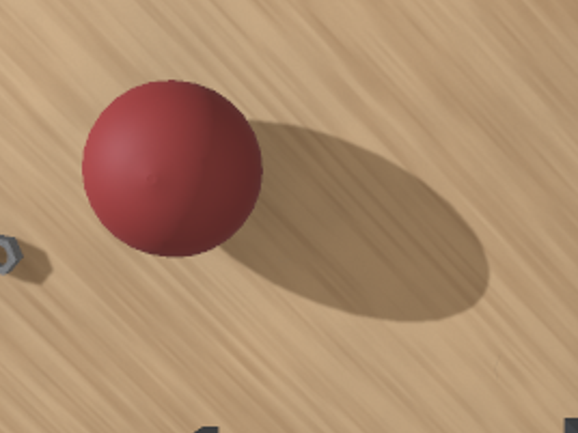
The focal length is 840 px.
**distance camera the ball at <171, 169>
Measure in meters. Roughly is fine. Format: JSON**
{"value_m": 0.25}

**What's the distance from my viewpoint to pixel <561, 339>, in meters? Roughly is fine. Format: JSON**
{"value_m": 0.30}

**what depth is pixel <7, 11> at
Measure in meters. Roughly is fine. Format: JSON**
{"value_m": 0.30}

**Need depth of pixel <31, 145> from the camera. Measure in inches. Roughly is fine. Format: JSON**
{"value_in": 12}

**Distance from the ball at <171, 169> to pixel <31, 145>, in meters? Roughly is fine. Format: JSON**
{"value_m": 0.08}

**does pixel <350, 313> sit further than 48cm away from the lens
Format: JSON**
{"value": false}

